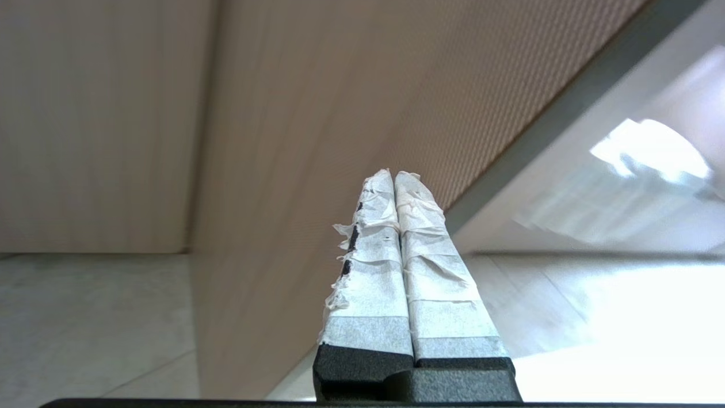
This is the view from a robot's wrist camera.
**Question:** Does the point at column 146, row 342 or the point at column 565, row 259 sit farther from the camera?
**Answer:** The point at column 565, row 259

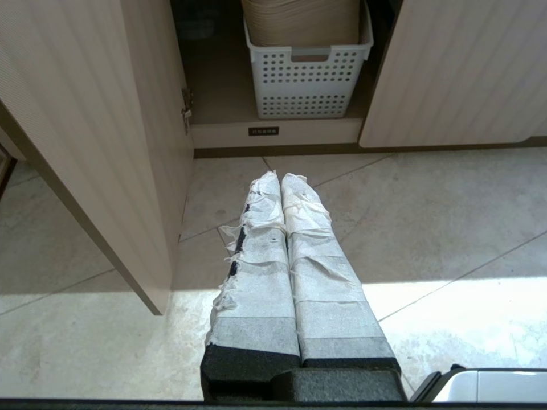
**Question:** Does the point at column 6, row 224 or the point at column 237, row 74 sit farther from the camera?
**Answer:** The point at column 237, row 74

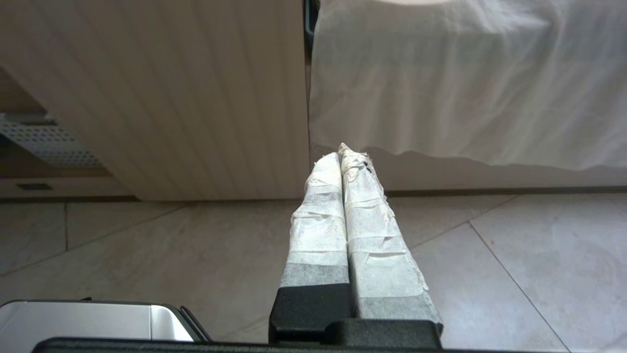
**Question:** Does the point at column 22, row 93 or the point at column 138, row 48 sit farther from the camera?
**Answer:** The point at column 22, row 93

